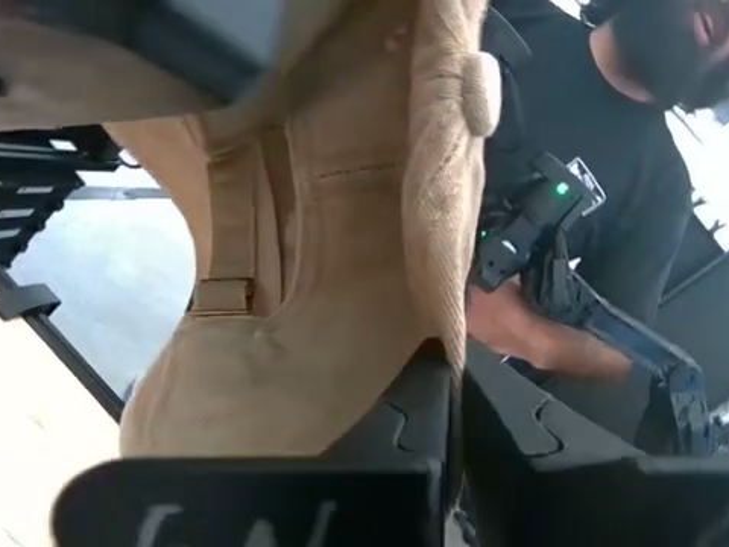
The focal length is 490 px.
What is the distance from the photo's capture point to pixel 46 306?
51.4 centimetres

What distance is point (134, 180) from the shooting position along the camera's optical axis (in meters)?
2.409

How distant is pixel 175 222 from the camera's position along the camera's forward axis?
2419 mm

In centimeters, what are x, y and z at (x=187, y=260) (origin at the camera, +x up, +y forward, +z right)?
(5.7, 228.1, -78.9)

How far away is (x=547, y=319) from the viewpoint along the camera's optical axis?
537 millimetres

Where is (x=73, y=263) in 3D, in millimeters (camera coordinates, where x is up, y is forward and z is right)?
(33, 1763, -991)

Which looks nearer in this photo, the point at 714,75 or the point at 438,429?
the point at 438,429

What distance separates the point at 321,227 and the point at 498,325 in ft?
1.405

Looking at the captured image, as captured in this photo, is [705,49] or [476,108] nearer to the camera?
[476,108]

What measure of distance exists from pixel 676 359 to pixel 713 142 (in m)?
3.040

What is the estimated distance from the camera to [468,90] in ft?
0.325

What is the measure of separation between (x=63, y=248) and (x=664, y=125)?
1843mm

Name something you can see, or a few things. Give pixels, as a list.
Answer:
- hat [328, 259]

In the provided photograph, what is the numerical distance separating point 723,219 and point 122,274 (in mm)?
2390

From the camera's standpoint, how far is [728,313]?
1.899m

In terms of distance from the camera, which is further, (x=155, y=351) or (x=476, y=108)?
(x=155, y=351)

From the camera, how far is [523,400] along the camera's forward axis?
73mm

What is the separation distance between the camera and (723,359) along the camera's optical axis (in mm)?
1924
